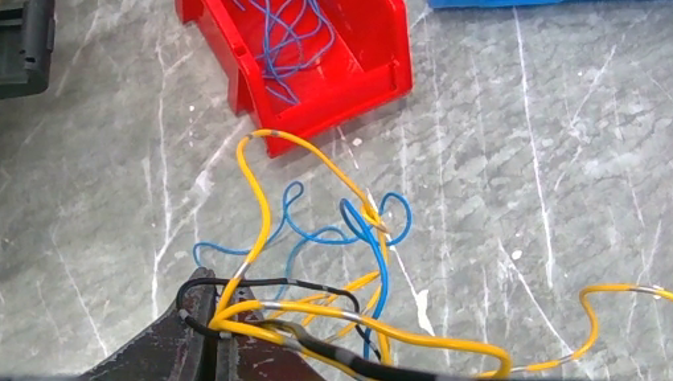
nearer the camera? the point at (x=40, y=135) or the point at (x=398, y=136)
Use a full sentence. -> When the point at (x=40, y=135) and the point at (x=398, y=136) are compared by distance to the camera, the closer is the point at (x=40, y=135).
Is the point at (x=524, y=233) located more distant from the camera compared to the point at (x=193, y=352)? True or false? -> true
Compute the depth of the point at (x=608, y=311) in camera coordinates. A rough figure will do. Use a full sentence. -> The point at (x=608, y=311) sits 17 inches from the camera.
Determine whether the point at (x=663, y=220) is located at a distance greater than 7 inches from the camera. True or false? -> true
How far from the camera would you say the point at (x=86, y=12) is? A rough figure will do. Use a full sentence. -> Along the camera's viewing axis, the point at (x=86, y=12) is 17 inches out.
